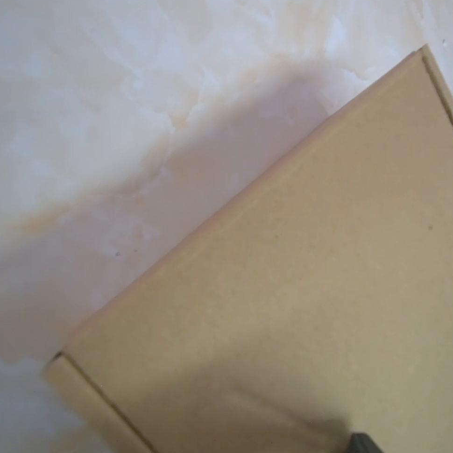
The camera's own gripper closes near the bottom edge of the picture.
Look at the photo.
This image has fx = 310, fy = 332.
Quick one: depth of the cardboard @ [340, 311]? Approximately 4in.
Am I supposed to move up or down in my camera frame to point at the cardboard? Up.
left or right to line up w/ the cardboard? Right.
